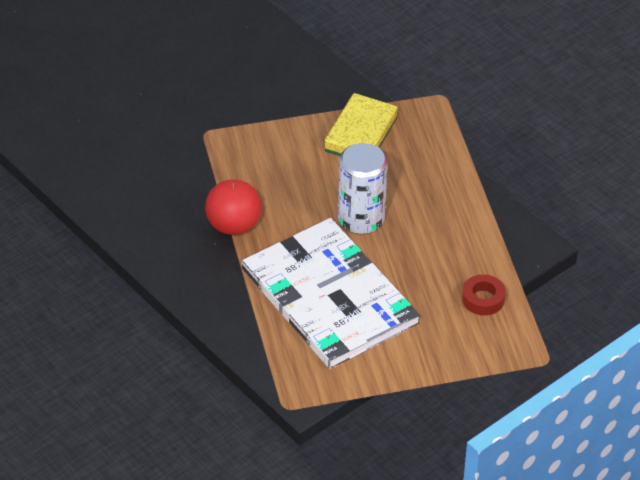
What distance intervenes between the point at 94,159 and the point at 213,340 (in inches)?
15.16

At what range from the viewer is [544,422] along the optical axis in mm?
2858

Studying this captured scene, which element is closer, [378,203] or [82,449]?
[378,203]

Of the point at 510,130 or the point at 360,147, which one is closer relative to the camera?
the point at 360,147

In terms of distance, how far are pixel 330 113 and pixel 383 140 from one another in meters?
0.10

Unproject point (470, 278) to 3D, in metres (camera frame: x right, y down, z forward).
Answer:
(0.206, 0.053, 3.333)

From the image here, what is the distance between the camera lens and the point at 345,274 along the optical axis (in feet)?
10.95

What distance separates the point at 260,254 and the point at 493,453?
25.76 inches

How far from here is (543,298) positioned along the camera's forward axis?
4.50 meters

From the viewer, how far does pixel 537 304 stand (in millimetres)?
4491

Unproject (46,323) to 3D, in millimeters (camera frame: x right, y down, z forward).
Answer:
(-499, 152, 4439)

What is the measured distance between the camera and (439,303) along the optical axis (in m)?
3.33

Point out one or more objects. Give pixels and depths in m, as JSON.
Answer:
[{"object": "sponge", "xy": [361, 124], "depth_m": 3.525}, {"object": "book", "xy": [330, 293], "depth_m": 3.312}]

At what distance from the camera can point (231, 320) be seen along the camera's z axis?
3.30 metres

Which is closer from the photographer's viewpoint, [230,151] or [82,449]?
[230,151]

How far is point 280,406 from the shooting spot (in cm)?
319.9

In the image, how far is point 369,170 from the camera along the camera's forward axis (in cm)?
332.6

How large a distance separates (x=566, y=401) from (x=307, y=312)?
1.741 feet
